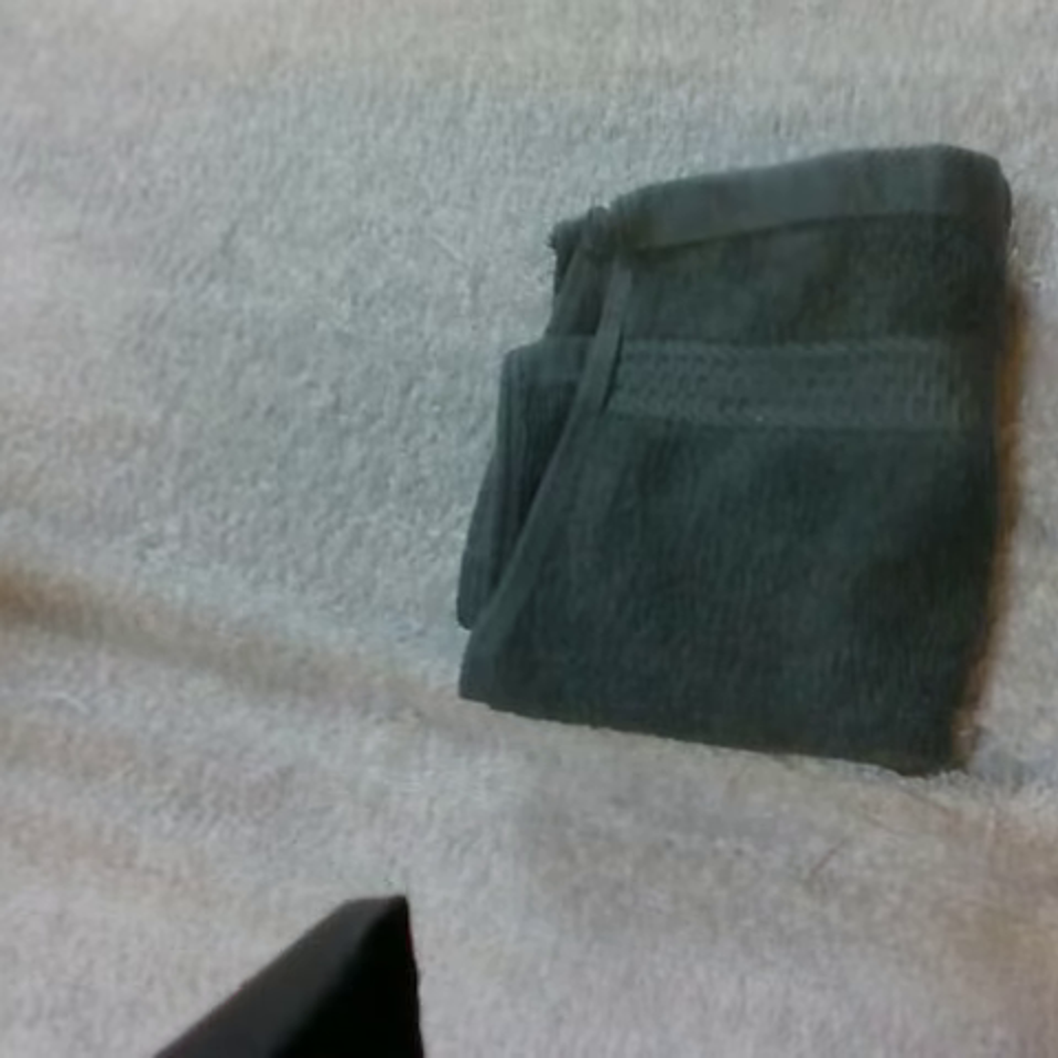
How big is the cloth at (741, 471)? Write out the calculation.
Actual size ≈ 16.6 cm
Edge pixels: (702, 739), (786, 165)
Size in pixels = √((786 - 702)² + (739 - 165)²) = 580 px
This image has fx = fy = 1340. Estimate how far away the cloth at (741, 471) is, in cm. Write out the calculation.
Distance = focal length · actual size / size in pixels = 1340 · 16.6 / 580 = 38.4 cm
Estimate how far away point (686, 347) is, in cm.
38.4
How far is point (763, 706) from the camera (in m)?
0.354
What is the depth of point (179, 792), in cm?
41.2
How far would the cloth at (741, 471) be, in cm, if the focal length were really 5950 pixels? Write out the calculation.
Distance = focal length · actual size / size in pixels = 5950 · 16.6 / 580 = 170.3 cm
